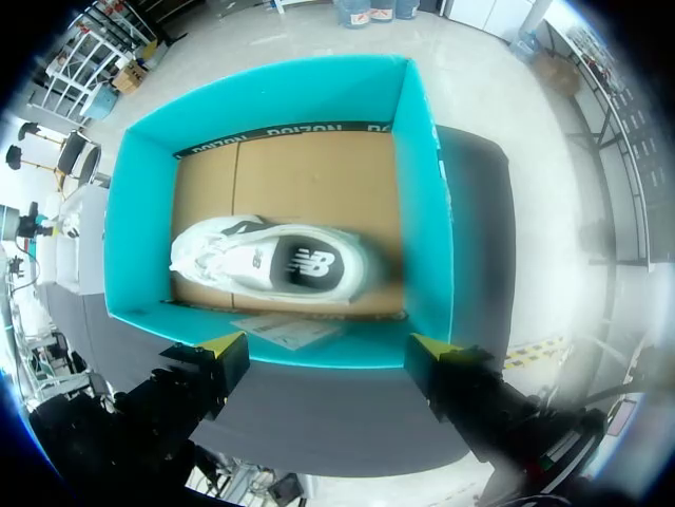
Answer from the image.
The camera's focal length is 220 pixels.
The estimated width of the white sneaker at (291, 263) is 8.0 centimeters.
